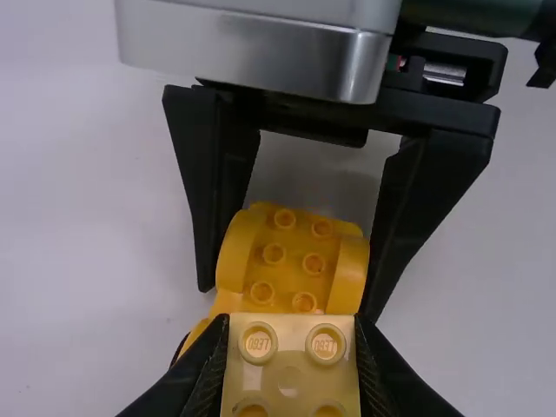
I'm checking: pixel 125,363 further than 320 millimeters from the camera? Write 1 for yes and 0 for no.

0

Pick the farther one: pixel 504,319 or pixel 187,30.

pixel 504,319

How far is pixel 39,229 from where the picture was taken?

164 millimeters

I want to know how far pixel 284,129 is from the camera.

146 millimeters

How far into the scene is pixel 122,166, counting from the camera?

183 millimeters

